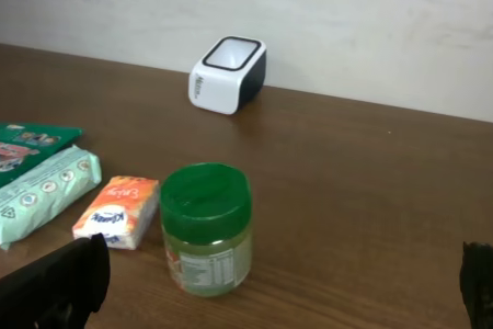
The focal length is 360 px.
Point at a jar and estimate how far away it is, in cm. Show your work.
Position in the image: (205, 192)
Opposite edges: (205, 163), (205, 296)
Size in the image = 296 − 163 = 133 px
Real size ≈ 10.0 cm
Depth = focal length × real size ÷ size in the image = 360 × 10.0 ÷ 133 = 27.1 cm
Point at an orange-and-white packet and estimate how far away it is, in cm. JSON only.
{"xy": [117, 217], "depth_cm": 31.0}
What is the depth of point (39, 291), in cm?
7.3
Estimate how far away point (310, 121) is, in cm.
55.4
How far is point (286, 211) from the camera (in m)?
0.371
